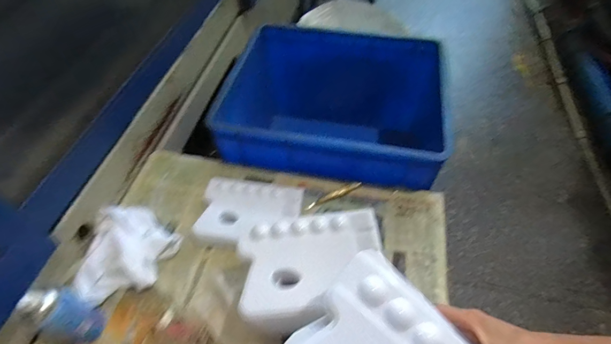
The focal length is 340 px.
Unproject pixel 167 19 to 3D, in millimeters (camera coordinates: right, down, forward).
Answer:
(-431, -476, 1050)

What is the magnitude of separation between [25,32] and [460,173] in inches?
64.03

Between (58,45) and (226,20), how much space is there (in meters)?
0.614

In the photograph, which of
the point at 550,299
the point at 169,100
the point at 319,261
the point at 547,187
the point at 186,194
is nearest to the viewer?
the point at 319,261

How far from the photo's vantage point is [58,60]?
2.901ft

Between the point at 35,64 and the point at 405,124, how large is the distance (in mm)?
1119

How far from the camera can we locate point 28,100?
836 mm

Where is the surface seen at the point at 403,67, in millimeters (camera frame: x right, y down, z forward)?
(317, -338, 1090)

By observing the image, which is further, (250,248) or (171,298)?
(171,298)

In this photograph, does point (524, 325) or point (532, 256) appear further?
point (532, 256)

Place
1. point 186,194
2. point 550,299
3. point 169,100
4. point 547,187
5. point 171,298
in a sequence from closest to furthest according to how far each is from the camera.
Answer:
point 171,298
point 186,194
point 169,100
point 550,299
point 547,187

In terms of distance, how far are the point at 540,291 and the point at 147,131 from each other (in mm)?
1548

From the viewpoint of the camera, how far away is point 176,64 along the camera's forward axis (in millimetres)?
1053

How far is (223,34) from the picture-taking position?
4.378 feet

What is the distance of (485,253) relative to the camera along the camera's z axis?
1455 millimetres

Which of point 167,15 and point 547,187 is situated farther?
point 547,187

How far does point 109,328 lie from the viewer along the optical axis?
676 mm

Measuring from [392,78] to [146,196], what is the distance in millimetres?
843

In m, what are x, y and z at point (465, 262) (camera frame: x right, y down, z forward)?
(0.682, 0.387, 1.439)

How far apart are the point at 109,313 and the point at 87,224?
20.4cm

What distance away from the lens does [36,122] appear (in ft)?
2.777

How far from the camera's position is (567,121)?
1.757 m

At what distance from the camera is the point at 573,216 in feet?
4.995
